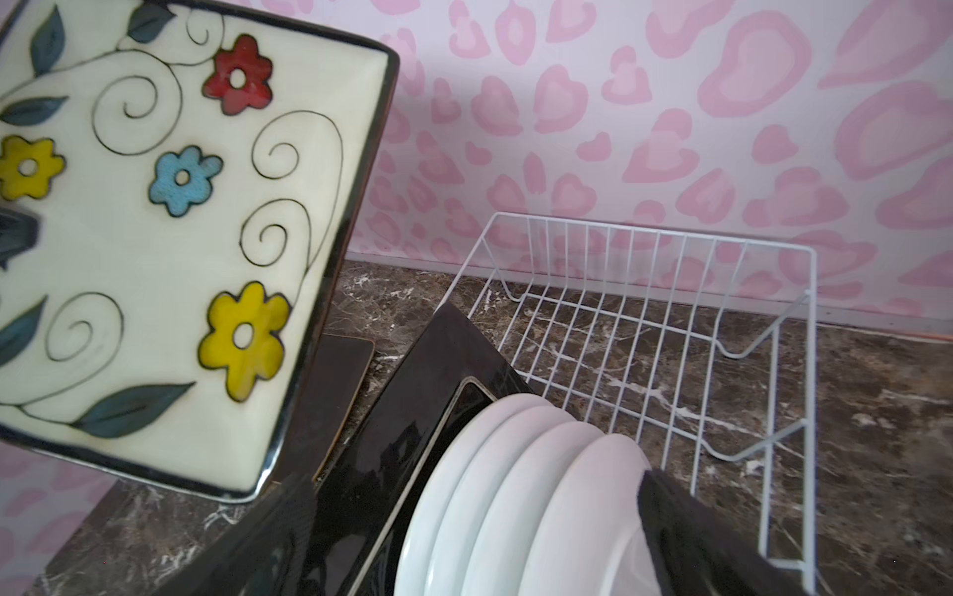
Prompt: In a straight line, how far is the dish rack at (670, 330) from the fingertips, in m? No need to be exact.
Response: 0.40 m.

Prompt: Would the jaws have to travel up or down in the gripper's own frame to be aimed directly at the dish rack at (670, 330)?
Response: Down.

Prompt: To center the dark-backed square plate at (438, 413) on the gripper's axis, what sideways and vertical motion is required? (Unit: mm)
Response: 24 mm left / 71 mm down.

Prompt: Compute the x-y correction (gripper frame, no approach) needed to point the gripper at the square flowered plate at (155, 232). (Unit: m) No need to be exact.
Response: 0.16 m left / 0.04 m up.

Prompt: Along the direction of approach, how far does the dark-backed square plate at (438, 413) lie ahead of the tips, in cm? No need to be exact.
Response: 10 cm.

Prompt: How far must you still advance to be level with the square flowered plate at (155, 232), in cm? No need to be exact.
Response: 10 cm.

